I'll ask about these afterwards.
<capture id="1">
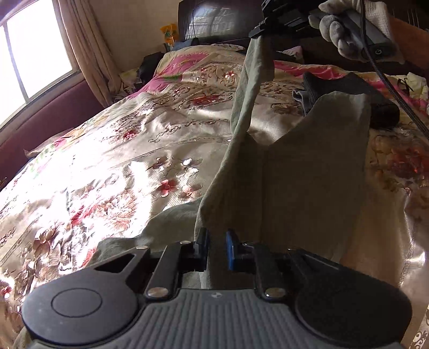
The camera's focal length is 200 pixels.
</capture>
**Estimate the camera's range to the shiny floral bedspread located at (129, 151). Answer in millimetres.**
463 mm

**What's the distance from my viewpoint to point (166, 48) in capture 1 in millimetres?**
1523 mm

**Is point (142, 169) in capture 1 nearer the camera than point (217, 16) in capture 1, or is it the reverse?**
Point (142, 169) in capture 1

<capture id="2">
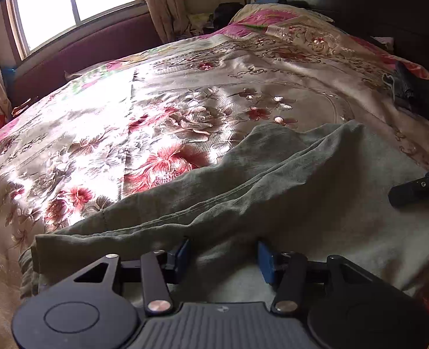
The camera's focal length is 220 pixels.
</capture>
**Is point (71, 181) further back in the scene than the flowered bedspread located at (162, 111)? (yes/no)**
No

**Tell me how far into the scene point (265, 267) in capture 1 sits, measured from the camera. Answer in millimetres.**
77 mm

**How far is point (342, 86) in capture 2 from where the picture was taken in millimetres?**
378 mm

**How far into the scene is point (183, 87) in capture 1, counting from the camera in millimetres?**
708 mm

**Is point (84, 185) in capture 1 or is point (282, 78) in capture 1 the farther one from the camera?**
Point (282, 78) in capture 1

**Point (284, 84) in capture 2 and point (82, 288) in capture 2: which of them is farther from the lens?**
Point (284, 84) in capture 2

